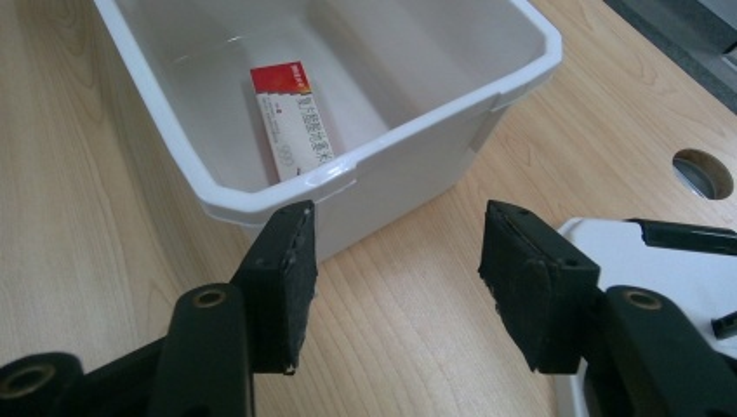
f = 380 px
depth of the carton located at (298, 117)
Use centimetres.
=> 27.3cm
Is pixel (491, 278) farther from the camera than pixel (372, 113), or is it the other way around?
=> Pixel (372, 113)
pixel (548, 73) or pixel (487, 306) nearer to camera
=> Pixel (548, 73)
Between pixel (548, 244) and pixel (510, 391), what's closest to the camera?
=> Pixel (548, 244)
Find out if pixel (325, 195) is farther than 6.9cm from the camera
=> Yes
